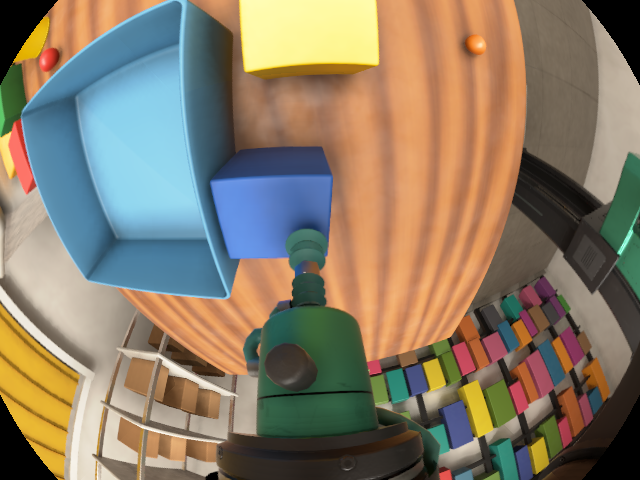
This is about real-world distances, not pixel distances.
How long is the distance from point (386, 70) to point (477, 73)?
0.322ft

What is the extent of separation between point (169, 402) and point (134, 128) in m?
1.526

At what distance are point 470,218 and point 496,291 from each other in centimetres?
287.5

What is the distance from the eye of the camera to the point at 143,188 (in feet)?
0.537

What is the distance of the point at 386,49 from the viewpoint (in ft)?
0.375

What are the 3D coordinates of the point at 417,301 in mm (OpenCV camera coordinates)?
(164, 103, 324)

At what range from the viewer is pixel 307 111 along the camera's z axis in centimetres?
14.6

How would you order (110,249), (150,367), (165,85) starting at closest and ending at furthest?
(165,85), (110,249), (150,367)

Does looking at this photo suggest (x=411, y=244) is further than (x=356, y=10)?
Yes

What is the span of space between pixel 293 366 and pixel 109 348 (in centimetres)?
227.5

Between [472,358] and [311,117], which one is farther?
[472,358]

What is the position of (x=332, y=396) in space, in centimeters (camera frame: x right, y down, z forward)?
(0.3, 4.1, 4.6)

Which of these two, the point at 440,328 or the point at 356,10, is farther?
the point at 440,328

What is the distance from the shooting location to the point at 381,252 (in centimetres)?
24.5

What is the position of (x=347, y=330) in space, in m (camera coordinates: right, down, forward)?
(0.009, 0.030, 0.066)

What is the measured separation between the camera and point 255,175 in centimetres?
10.9

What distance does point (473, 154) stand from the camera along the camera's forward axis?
171 millimetres

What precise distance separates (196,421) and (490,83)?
326.0cm

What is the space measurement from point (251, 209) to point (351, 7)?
12.7 centimetres

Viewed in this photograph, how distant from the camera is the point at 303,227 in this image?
5.12 inches

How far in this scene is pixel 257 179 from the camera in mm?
108

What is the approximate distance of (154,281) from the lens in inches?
6.10

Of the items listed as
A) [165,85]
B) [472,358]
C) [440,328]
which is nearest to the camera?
[165,85]
